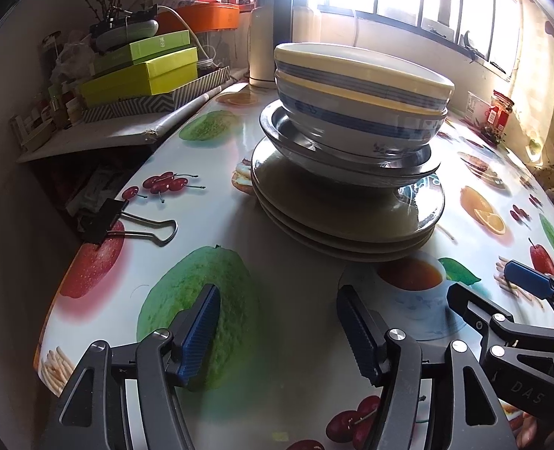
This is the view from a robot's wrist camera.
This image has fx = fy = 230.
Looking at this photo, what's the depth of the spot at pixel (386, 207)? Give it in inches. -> 5.0
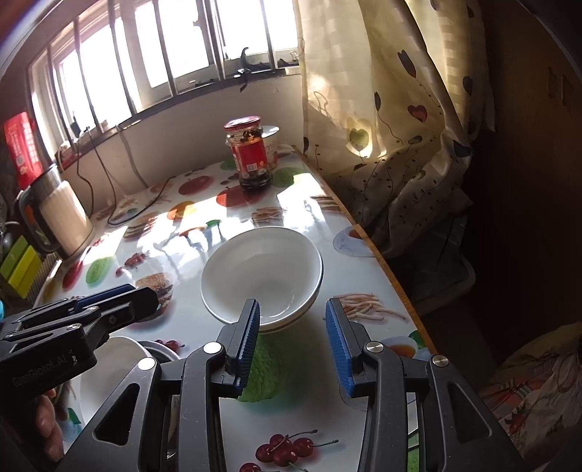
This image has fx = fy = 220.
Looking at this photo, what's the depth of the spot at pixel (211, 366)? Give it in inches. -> 2.7
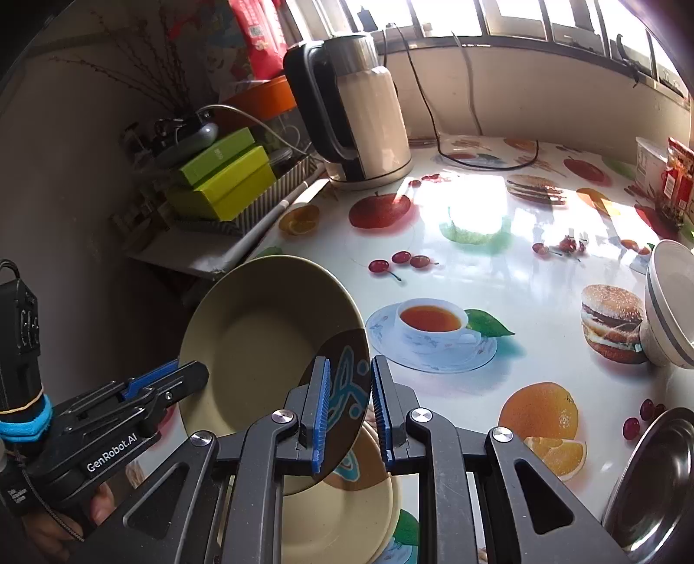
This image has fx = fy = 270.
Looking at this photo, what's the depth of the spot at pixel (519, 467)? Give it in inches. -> 2.0
